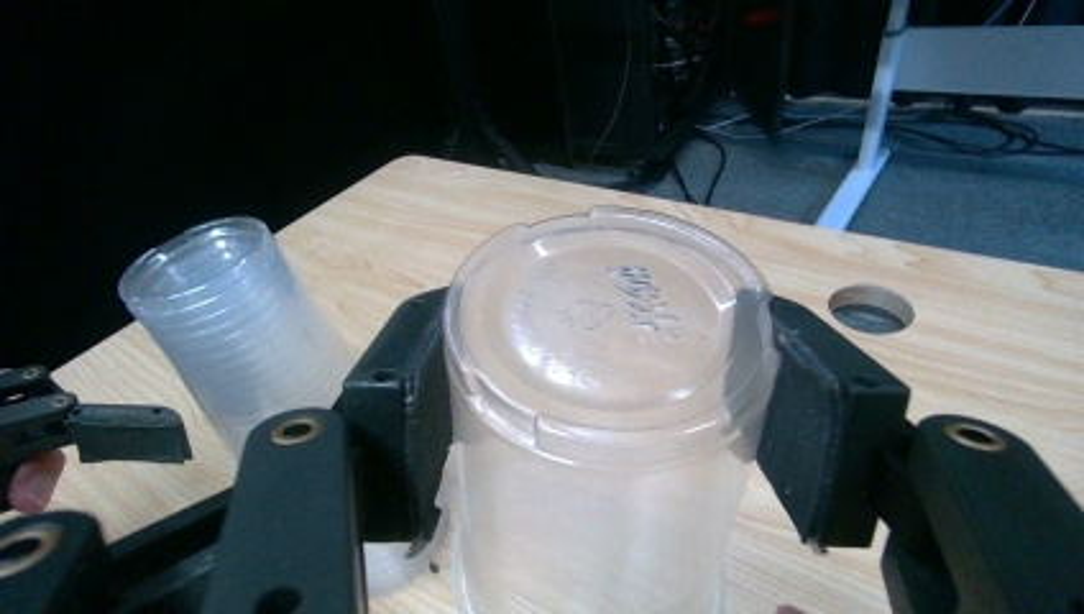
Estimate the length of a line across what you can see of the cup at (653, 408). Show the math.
Actual size: about 4.8 cm
Opposite edges: (454, 412), (766, 407)
Size in the image = sqrt((766 - 454)^2 + (412 - 407)^2) = 312 px
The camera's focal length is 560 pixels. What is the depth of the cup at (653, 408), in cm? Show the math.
Distance from the camera = focal length * actual size / size in the image = 560 * 4.8 / 312 = 8.6 cm
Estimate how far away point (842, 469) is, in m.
0.07
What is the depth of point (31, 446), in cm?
20.5
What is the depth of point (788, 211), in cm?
152.7
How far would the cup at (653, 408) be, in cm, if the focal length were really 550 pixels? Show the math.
Distance from the camera = focal length * actual size / size in the image = 550 * 4.8 / 312 = 8.5 cm
